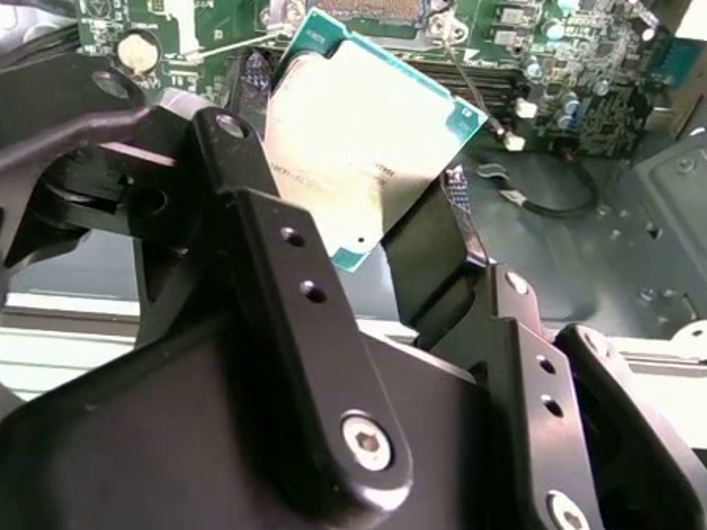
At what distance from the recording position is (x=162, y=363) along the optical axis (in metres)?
0.071

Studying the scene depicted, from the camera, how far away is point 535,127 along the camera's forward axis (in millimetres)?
353

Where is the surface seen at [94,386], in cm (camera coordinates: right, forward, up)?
(-2.8, 6.5, -1.3)

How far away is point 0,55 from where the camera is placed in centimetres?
32.3

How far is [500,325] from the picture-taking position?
11.2 centimetres

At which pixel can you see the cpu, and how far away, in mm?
(366,138), 143 mm

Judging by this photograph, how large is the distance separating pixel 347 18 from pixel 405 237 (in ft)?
0.610

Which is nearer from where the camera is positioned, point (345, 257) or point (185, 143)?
point (185, 143)

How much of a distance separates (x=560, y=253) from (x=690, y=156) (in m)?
0.072

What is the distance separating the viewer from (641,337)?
260mm

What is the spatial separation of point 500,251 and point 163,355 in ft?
0.812

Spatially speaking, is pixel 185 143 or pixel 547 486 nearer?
pixel 547 486

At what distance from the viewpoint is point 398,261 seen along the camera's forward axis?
0.157m

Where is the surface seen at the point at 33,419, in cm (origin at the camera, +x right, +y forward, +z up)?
(-3.2, 5.9, -1.6)

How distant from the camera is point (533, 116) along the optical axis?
1.126ft

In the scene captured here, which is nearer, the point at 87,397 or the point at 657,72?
the point at 87,397

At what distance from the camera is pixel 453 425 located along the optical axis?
0.089 m

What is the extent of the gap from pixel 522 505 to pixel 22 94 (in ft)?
0.293
